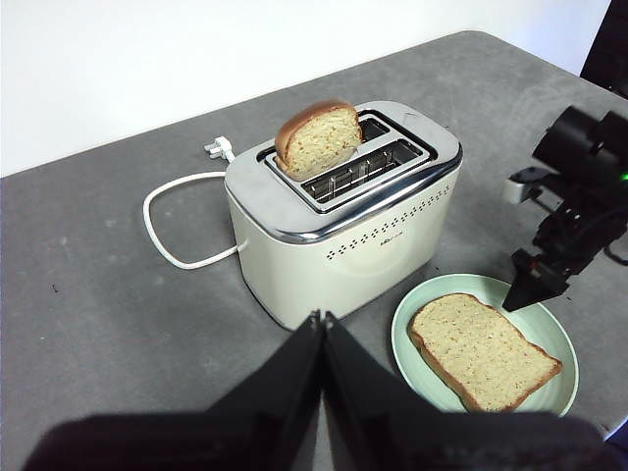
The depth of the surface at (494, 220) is 66.4 cm.
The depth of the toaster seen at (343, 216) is 40.9 cm.
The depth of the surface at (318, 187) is 44.4 cm.
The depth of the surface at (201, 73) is 80.9 cm.
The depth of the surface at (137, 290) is 57.6 cm.
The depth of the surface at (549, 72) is 97.9 cm.
